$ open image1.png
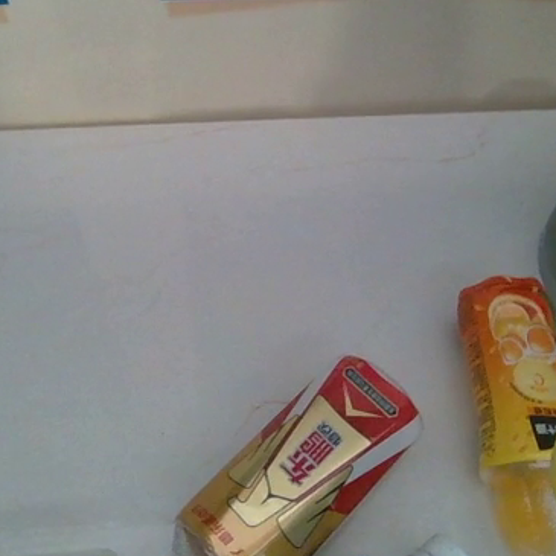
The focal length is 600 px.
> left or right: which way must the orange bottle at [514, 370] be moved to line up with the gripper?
left
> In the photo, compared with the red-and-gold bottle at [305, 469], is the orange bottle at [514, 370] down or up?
up
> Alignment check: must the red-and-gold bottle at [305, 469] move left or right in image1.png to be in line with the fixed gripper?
left
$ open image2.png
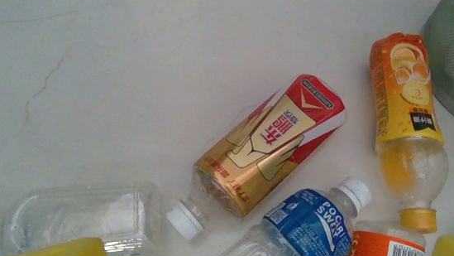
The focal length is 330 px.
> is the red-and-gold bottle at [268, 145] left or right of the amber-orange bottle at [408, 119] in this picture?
left
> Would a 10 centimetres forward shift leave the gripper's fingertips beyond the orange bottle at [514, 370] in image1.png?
no
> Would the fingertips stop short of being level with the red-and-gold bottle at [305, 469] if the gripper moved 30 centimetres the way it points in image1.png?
no
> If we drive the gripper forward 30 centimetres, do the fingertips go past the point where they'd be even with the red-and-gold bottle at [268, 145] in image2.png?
yes
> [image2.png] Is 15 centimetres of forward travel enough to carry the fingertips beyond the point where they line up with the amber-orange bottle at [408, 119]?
no
